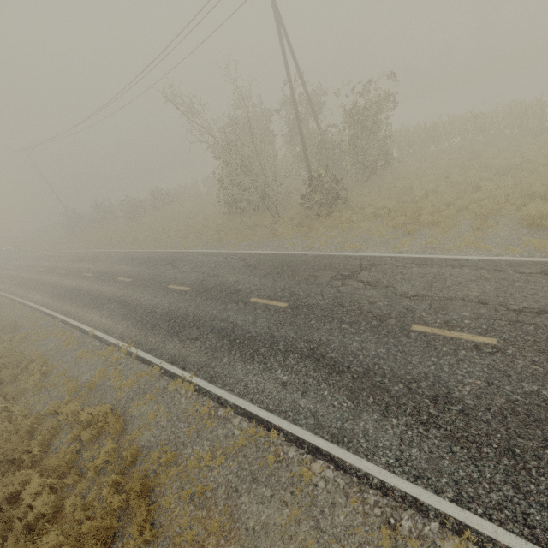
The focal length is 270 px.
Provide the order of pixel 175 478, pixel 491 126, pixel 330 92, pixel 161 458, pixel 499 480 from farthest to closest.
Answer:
1. pixel 330 92
2. pixel 491 126
3. pixel 161 458
4. pixel 175 478
5. pixel 499 480

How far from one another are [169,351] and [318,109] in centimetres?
1903

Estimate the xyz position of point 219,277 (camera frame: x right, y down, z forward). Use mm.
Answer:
(-2649, 188, 13352)

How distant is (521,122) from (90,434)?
24434mm

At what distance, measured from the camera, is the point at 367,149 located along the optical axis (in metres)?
16.5

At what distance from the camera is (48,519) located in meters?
6.59

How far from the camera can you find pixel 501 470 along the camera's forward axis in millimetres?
4516

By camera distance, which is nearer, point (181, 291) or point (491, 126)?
point (181, 291)

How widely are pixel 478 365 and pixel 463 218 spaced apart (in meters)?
7.42

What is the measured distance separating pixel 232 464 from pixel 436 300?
6803 millimetres

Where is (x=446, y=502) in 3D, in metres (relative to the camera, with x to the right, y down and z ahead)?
(2.81, 3.71, 4.46)

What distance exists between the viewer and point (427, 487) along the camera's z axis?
4.67 metres

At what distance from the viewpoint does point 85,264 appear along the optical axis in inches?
935

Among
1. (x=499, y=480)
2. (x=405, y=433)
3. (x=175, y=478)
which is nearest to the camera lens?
(x=499, y=480)

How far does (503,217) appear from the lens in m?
10.4

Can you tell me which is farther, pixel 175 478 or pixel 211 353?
pixel 211 353

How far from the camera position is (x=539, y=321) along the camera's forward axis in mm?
6316

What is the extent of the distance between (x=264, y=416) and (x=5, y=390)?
39.2 feet

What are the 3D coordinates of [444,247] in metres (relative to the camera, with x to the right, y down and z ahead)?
(6.26, -0.99, 10.04)

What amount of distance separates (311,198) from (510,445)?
1345 cm

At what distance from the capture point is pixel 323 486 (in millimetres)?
5301

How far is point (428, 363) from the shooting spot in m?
6.36

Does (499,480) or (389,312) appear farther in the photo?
(389,312)
